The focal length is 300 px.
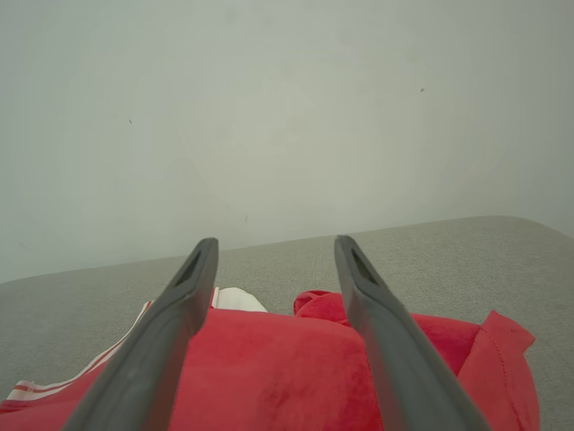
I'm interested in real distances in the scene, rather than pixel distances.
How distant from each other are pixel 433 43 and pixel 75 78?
2.213ft

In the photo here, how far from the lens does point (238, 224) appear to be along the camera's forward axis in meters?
0.650

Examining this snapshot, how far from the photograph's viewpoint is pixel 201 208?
2.113 ft

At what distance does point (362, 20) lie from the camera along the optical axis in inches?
20.42

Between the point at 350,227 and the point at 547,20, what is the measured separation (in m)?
0.493

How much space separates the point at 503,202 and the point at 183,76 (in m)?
0.680

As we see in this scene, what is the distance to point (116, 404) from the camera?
5.2 cm

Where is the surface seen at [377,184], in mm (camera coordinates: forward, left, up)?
(600, -187, 64)

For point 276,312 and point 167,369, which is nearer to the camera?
point 167,369

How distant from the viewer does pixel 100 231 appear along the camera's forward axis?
0.678 meters

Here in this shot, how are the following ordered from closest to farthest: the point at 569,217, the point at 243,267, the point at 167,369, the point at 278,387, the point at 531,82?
the point at 167,369, the point at 278,387, the point at 243,267, the point at 531,82, the point at 569,217

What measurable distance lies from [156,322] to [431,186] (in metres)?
0.622

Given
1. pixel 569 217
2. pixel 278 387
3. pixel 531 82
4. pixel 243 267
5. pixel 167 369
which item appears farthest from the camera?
pixel 569 217

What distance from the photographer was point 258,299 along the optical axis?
332 mm

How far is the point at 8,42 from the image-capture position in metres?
0.567

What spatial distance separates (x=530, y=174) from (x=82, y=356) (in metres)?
0.789

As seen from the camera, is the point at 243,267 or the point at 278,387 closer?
the point at 278,387

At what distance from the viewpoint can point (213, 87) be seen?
22.36 inches

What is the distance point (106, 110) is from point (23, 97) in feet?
0.604

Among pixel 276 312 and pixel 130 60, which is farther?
pixel 130 60

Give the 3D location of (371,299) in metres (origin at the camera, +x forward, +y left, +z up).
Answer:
(0.079, -0.024, -0.023)

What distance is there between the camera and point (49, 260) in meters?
0.715

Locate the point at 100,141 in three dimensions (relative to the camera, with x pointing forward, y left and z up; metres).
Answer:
(0.614, 0.388, 0.154)
